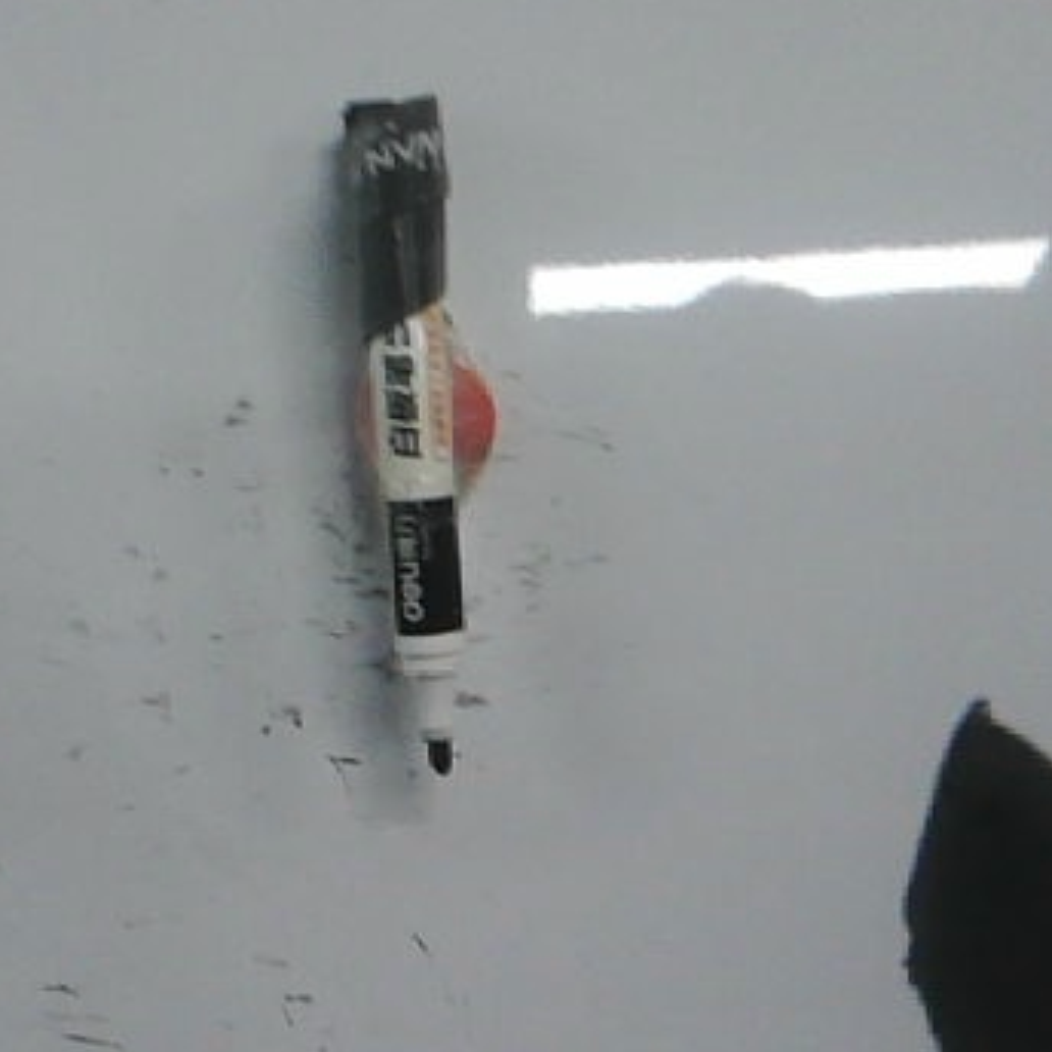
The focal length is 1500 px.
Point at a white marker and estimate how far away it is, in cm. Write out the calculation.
Location: (392, 139)
Endpoints: (391, 100), (448, 771)
Size in the image = sqrt((448 - 391)^2 + (771 - 100)^2) = 673 px
Physical size ≈ 13.5 cm
Depth = focal length * physical size / size in the image = 1500 * 13.5 / 673 = 30.1 cm
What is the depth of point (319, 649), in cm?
32.9
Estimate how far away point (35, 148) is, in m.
0.32
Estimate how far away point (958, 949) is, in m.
0.10
